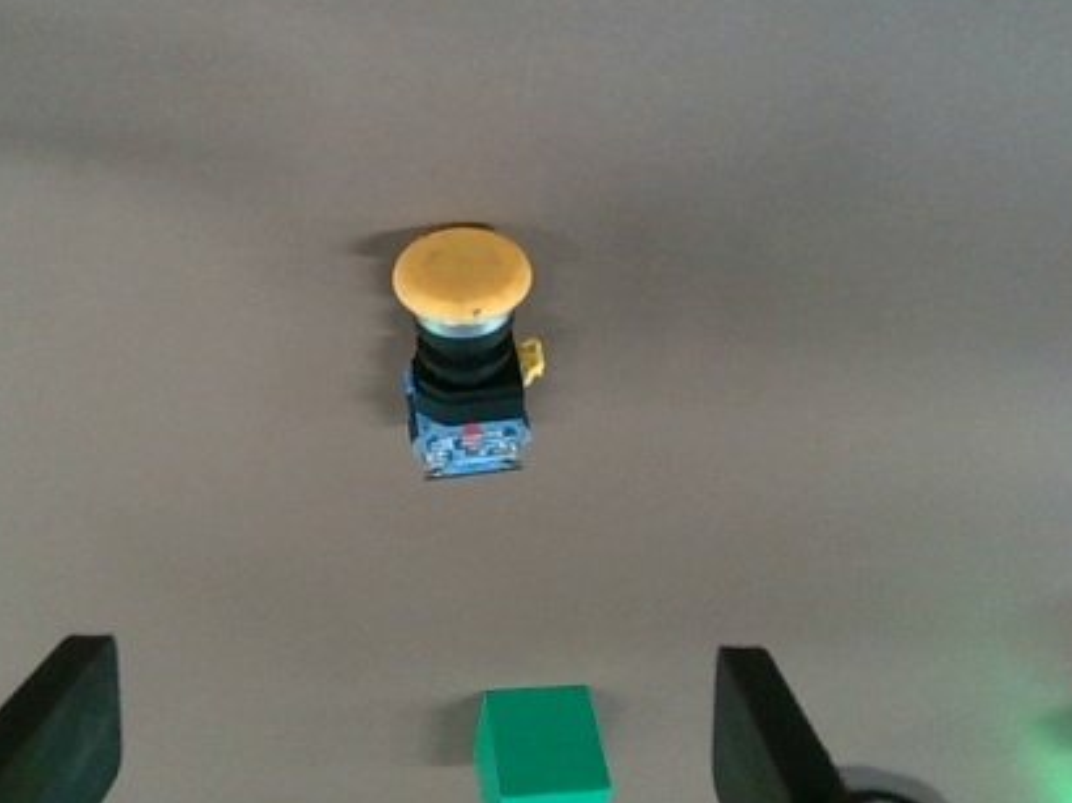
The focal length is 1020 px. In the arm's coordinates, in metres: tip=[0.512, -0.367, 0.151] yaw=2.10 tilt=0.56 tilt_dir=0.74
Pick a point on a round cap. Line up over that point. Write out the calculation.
Round cap: at (458, 273)
Going straight down, the gripper lands at: (369, 211)
Offset right in the picture ~ 0.024 m
Offset up in the picture ~ -0.009 m
Picture right, in the arm's axes = (cos(yaw), sin(yaw)) = (cos(2.10), sin(2.10)) = (-0.505, 0.863)
Picture up, in the arm's axes = (-sin(yaw), cos(yaw)) = (-0.863, -0.505)
Move = offset right * picture right + offset up * picture up = 0.024 * (-0.505, 0.863) + (-0.009) * (-0.863, -0.505) = (-0.004, 0.025) m
Goal = tip + move = (0.512, -0.367) + (-0.004, 0.025) = (0.508, -0.342) m
Distance to move = sqrt((-0.004)**2 + 0.025**2) = 0.025 m
Lined up already (within 0.02 m)? 0.025 >= 0.02, so no
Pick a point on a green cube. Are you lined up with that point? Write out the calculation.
Green cube: at (545, 783)
Going straight down, the gripper lands at: (369, 211)
Offset right in the picture ~ 0.051 m
Offset up in the picture ~ -0.263 m
Picture right, in the arm's axes = (cos(yaw), sin(yaw)) = (cos(2.10), sin(2.10)) = (-0.505, 0.863)
Picture up, in the arm's axes = (-sin(yaw), cos(yaw)) = (-0.863, -0.505)
Move = offset right * picture right + offset up * picture up = 0.051 * (-0.505, 0.863) + (-0.263) * (-0.863, -0.505) = (0.201, 0.177) m
Goal = tip + move = (0.512, -0.367) + (0.201, 0.177) = (0.713, -0.190) m
Distance to move = sqrt(0.201**2 + 0.177**2) = 0.268 m
Lined up (within 0.02 m)? 0.268 >= 0.02, so no
